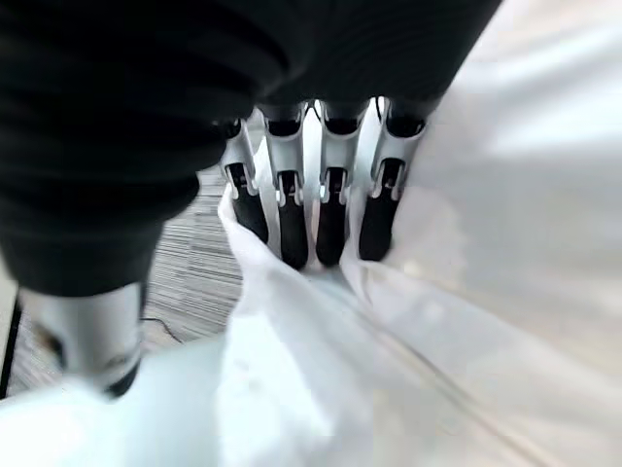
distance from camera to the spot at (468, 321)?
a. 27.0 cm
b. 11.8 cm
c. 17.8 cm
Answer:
c. 17.8 cm
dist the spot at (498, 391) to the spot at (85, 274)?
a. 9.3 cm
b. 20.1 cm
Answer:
b. 20.1 cm
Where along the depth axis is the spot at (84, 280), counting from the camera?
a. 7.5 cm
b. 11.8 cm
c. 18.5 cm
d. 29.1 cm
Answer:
a. 7.5 cm
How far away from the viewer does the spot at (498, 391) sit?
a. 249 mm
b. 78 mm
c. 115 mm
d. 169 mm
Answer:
d. 169 mm
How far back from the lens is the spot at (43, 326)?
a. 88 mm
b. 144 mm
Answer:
a. 88 mm
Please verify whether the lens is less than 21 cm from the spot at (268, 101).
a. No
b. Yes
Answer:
b. Yes
